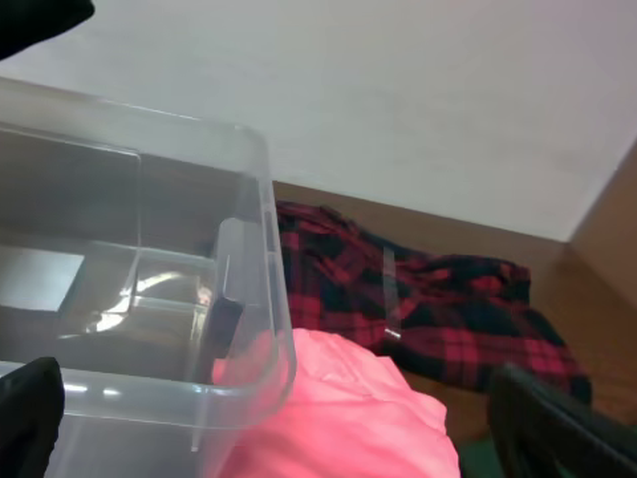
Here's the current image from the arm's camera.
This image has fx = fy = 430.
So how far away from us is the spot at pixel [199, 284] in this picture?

about 0.371 m

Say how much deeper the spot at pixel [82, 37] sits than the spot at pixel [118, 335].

about 0.201 m

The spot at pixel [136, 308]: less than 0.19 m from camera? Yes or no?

no

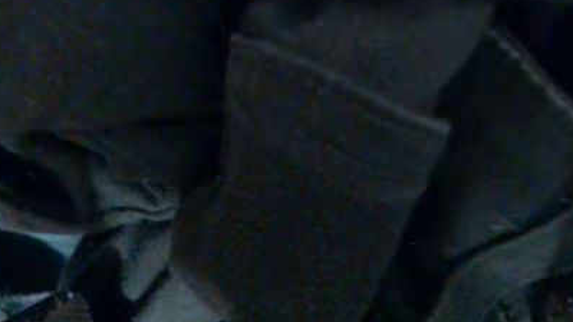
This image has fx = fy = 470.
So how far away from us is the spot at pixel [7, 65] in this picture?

about 0.076 m

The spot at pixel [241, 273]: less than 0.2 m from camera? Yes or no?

yes

